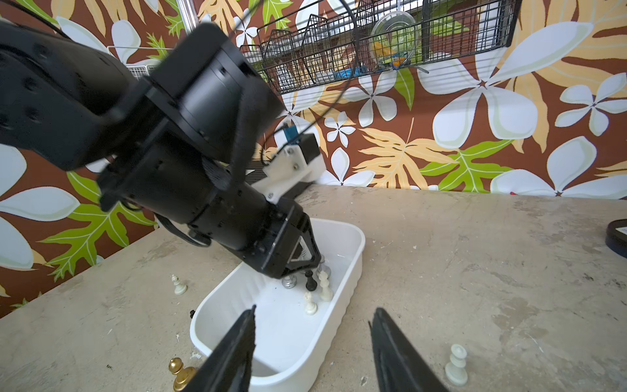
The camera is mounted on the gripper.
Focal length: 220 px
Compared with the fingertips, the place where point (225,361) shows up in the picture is lower.
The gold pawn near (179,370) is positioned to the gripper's left.
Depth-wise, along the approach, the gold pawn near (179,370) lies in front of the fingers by 0.078 meters.
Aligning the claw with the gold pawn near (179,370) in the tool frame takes 0.153 meters left and 0.193 meters down.
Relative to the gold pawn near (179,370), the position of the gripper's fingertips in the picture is higher.
